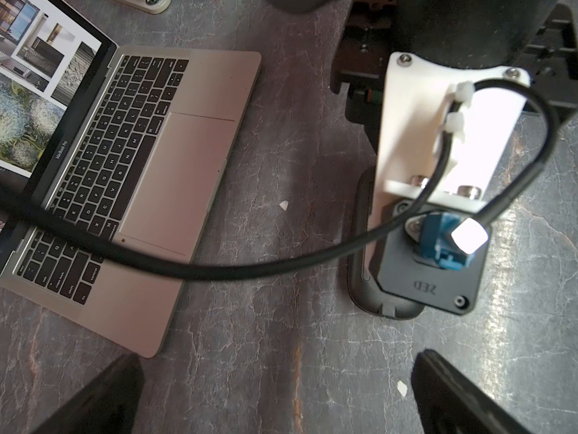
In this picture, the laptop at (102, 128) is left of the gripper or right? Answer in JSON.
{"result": "left"}
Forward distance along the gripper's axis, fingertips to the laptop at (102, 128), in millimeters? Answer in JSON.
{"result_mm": 282}
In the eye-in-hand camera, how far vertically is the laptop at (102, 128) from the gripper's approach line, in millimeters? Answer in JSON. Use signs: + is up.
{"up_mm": 9}
